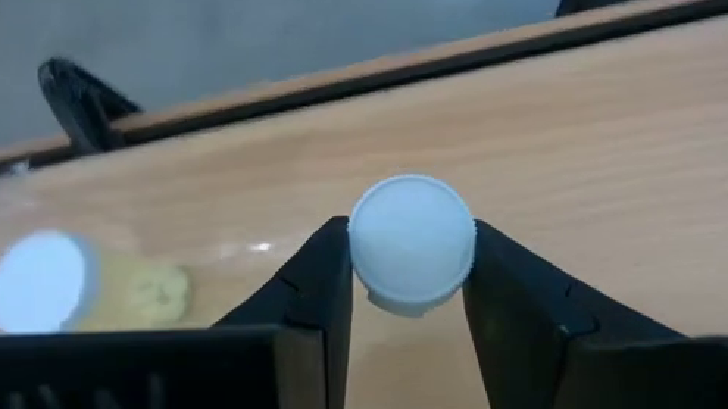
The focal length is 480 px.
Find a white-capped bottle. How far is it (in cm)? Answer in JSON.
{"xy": [411, 239], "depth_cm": 9.4}
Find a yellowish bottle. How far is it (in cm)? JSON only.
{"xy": [77, 283], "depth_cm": 11.7}
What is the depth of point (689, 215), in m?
0.159
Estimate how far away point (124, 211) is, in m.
0.187
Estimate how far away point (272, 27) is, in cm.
123.9
